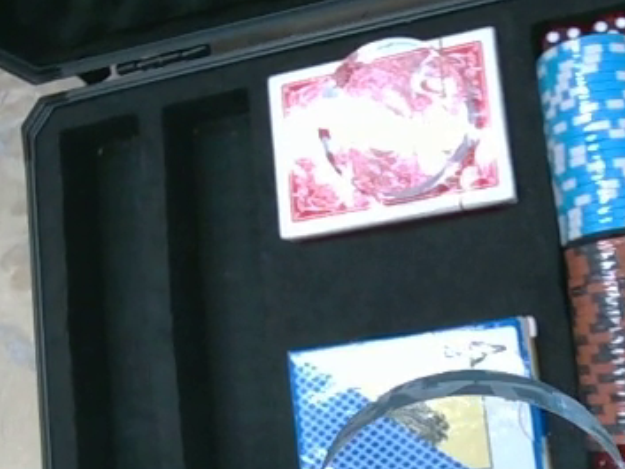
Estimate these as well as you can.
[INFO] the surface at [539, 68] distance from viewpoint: 0.268 m
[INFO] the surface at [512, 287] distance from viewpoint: 0.264 m
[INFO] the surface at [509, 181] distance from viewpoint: 0.266 m
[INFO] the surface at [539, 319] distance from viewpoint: 0.258 m
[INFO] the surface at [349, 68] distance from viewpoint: 0.295 m
